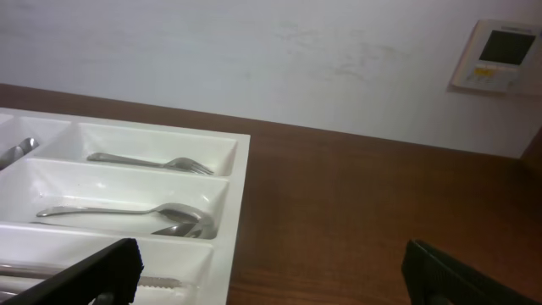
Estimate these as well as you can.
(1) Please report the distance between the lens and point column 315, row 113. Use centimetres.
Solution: Looks like 61.8 centimetres.
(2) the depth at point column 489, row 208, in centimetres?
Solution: 44.2 centimetres from the camera.
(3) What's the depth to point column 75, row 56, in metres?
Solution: I'd say 0.590 metres.
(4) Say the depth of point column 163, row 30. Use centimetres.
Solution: Close to 55.2 centimetres.
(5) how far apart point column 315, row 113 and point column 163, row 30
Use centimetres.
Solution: About 36.3 centimetres apart.
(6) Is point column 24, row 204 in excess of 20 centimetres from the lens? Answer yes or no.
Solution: Yes.
